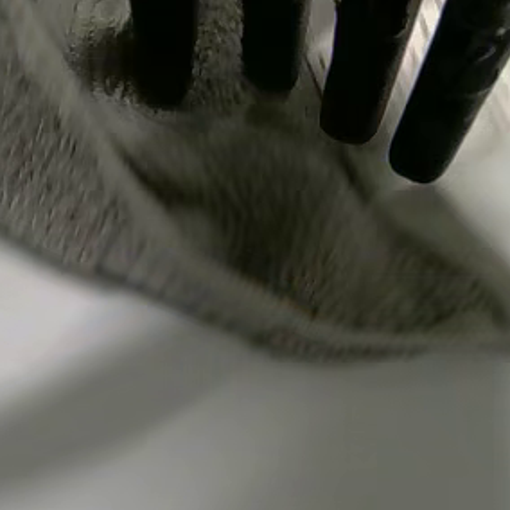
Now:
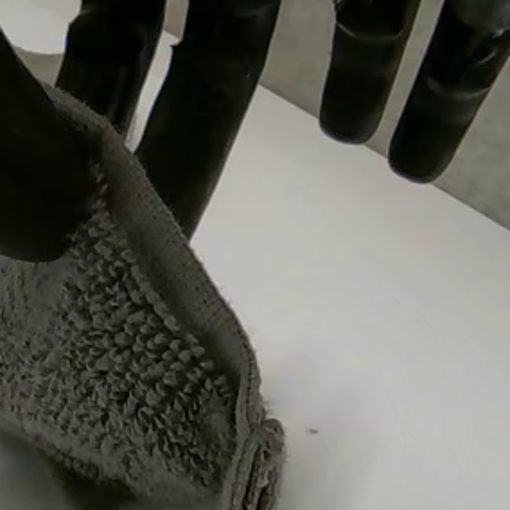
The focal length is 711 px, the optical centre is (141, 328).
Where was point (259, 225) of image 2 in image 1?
out of view
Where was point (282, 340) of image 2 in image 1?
out of view
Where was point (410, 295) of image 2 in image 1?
out of view
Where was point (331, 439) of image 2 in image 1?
out of view
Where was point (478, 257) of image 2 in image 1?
out of view
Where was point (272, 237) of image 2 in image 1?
out of view
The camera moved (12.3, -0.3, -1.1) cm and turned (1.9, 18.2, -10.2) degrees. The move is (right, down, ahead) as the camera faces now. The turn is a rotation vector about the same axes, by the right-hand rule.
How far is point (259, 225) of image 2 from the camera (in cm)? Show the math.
Same point in image 1: out of view, so can't triangulate
Depth by eye ≈ 49.8 cm
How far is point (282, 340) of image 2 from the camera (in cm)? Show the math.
Same point in image 1: out of view, so can't triangulate
Depth by eye ≈ 42.8 cm
